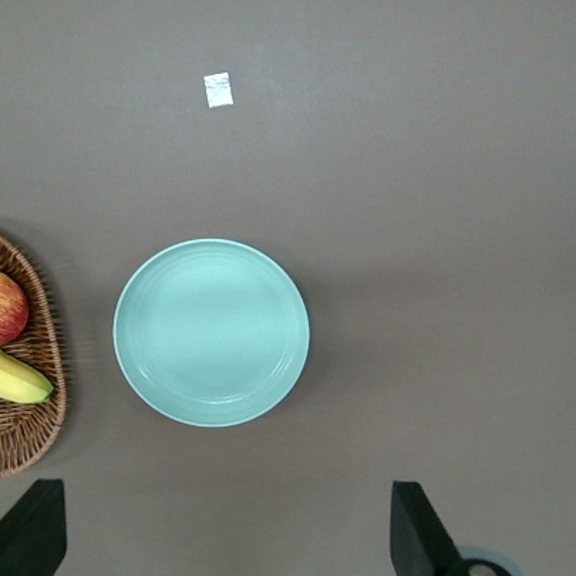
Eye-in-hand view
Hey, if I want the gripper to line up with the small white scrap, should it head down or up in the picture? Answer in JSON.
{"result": "up"}
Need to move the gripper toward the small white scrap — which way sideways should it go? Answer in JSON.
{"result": "left"}
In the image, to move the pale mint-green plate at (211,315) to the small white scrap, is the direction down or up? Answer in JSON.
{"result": "up"}
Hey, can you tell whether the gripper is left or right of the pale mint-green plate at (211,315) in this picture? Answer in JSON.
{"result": "right"}
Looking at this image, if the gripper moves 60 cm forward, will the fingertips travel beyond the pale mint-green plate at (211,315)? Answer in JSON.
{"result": true}
